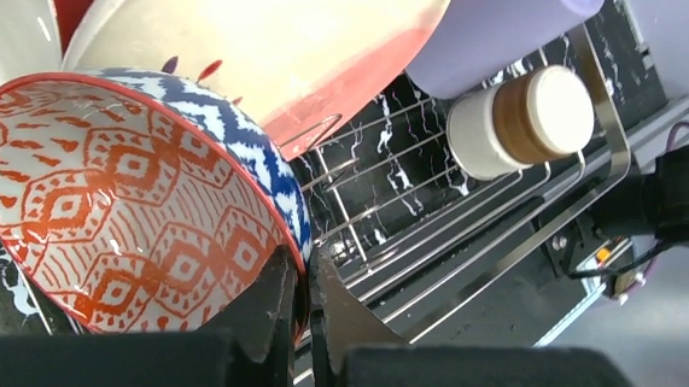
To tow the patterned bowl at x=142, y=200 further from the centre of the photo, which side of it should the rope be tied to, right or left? left
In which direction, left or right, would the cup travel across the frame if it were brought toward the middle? left
